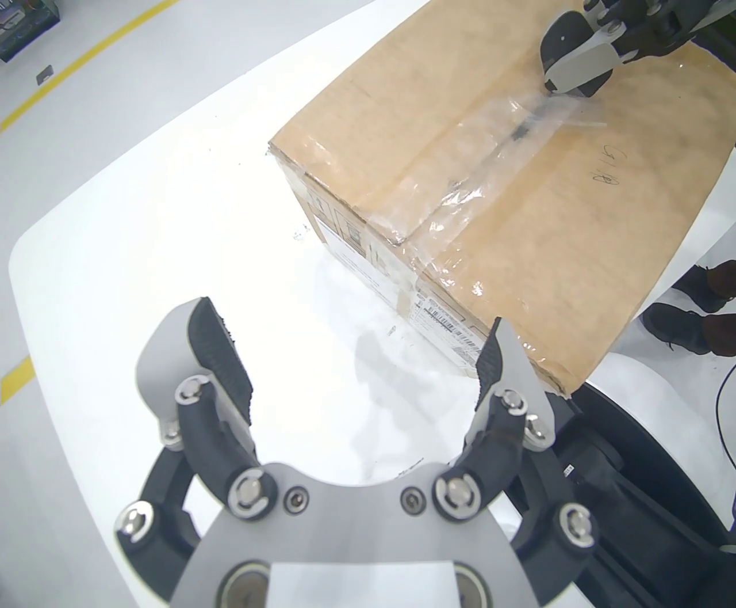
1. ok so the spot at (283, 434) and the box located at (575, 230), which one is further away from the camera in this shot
the spot at (283, 434)
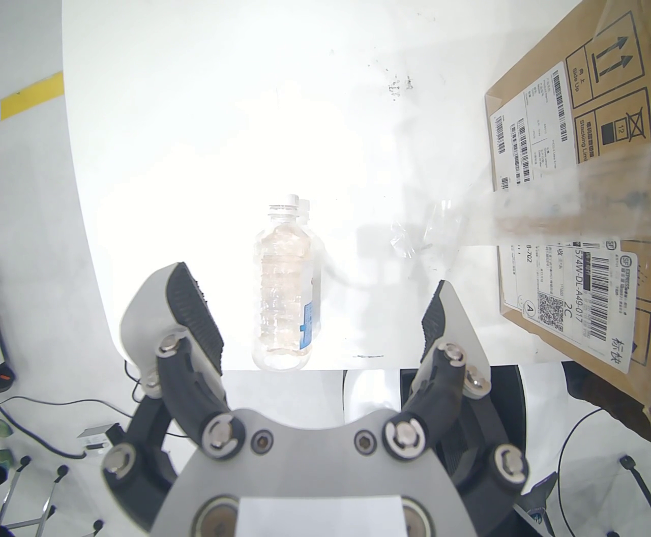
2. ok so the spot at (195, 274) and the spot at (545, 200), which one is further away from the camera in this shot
the spot at (195, 274)
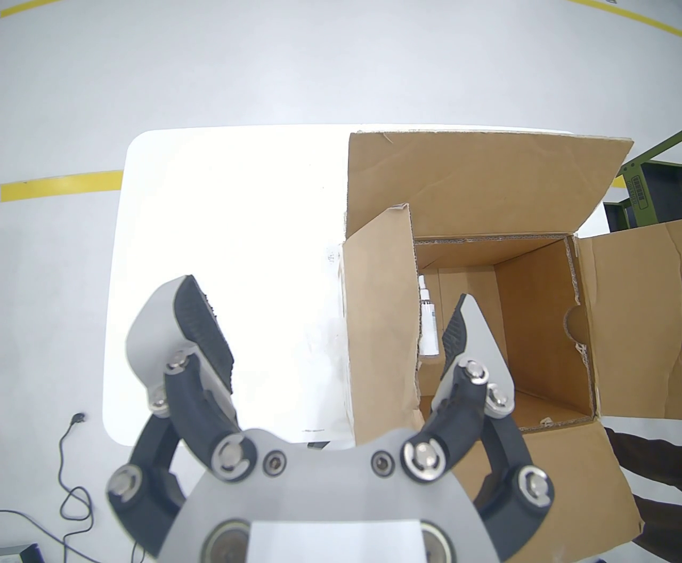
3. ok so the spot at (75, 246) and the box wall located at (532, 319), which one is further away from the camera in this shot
the spot at (75, 246)
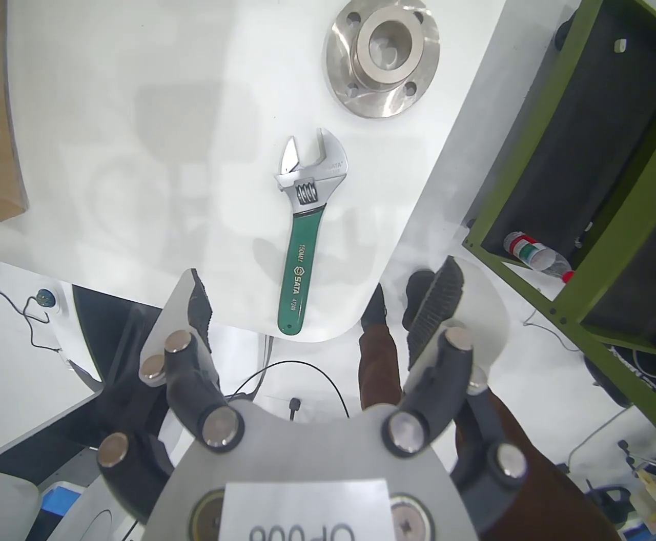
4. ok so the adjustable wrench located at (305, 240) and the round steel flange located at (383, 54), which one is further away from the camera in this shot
the adjustable wrench
